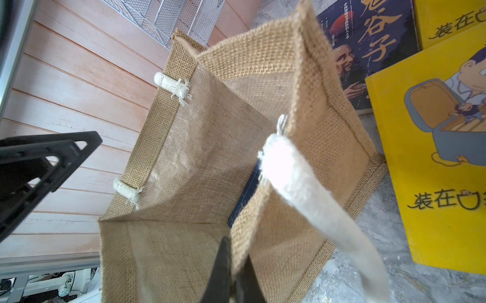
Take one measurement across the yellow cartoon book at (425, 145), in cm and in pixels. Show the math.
Actual span: about 21.6 cm
Edges: (425, 49), (425, 264)
Apparent span = 264 - 49 = 215 px
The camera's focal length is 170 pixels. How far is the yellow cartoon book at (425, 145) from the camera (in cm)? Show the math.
Distance from the camera = focal length * actual span / apparent span = 170 * 21.6 / 215 = 17.1 cm
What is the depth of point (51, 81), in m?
0.38
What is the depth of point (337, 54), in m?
0.29
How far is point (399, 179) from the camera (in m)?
0.19
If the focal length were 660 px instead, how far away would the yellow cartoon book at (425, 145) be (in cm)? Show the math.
Distance from the camera = focal length * actual span / apparent span = 660 * 21.6 / 215 = 66.3 cm
